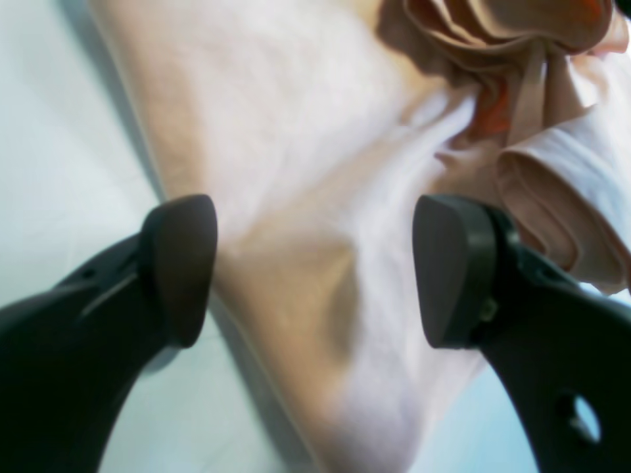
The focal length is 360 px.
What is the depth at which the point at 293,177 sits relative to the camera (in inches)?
5.88

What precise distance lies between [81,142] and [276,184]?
6.8cm

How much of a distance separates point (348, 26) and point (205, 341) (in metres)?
0.169

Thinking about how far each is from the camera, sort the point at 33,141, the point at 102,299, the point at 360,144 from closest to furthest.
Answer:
1. the point at 102,299
2. the point at 33,141
3. the point at 360,144

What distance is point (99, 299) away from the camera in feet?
0.219

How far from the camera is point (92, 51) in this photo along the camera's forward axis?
13.4 centimetres

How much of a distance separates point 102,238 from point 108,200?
0.044ft

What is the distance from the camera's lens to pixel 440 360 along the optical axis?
0.485ft

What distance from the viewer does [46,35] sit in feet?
0.428

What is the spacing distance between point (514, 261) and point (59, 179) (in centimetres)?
13.4

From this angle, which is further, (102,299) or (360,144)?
(360,144)

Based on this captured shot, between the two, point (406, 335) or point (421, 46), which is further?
point (421, 46)

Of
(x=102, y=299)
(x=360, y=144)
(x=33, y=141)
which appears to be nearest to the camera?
(x=102, y=299)

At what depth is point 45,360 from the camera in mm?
57

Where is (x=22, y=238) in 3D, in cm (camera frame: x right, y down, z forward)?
(-8.8, 0.1, 10.9)

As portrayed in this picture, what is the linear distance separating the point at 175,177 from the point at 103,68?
50 millimetres

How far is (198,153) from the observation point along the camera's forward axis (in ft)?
0.437

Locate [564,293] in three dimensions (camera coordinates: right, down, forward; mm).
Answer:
(44, 10, 61)

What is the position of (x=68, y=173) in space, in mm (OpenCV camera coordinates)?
(-81, -21, 119)

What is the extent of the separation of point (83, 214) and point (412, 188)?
0.408ft

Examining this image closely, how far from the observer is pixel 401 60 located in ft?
0.637

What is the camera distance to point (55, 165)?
0.118 metres
